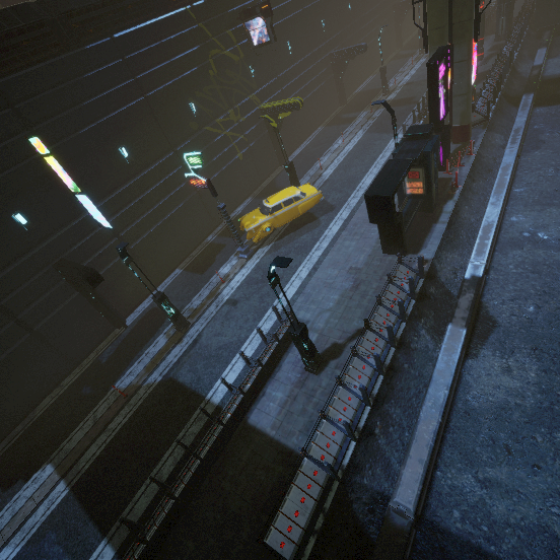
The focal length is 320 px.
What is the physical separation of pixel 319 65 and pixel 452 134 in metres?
15.9

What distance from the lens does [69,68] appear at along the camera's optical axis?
14555mm

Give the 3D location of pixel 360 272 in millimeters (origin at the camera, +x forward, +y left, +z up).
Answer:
(15331, -3815, 396)

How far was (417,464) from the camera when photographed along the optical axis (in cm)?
963

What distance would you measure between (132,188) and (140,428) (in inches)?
483

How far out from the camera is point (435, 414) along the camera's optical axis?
34.0 feet

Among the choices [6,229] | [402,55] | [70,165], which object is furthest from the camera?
[402,55]

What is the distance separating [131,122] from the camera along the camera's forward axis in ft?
56.4

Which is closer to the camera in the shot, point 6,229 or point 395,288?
point 395,288

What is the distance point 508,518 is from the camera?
28.7 feet

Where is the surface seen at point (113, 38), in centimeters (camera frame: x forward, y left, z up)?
(1578, 835, 1214)

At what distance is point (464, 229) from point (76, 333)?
812 inches

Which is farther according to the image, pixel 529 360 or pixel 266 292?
pixel 266 292

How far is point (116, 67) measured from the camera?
1607 centimetres

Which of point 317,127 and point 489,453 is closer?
point 489,453

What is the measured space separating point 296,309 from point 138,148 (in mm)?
12679

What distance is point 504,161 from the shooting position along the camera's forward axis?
1818 cm

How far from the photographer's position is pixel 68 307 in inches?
648

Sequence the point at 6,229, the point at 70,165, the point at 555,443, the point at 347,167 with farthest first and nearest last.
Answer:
the point at 347,167, the point at 70,165, the point at 6,229, the point at 555,443

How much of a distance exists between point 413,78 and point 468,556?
122 ft

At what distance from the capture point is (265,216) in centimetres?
1863

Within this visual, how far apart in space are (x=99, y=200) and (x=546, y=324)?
68.1 feet

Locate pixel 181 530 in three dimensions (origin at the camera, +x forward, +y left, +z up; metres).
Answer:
(10.19, 3.01, -7.58)
